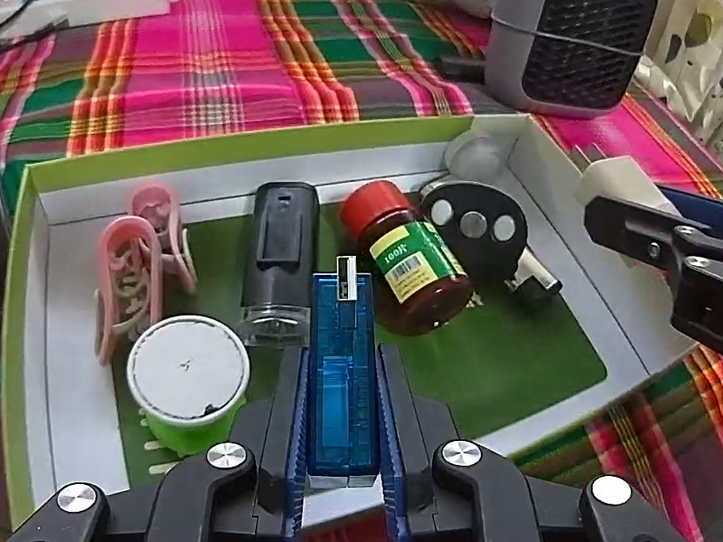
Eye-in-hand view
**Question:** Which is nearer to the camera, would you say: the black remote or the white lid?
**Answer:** The white lid.

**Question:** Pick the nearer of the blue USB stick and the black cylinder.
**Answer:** The blue USB stick.

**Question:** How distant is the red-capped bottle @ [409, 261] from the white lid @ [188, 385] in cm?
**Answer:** 8.4 centimetres.

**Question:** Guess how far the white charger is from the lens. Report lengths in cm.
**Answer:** 16.2 centimetres.

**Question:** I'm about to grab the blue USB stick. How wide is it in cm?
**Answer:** 1.6 centimetres.

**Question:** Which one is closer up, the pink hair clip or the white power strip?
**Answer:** The pink hair clip.

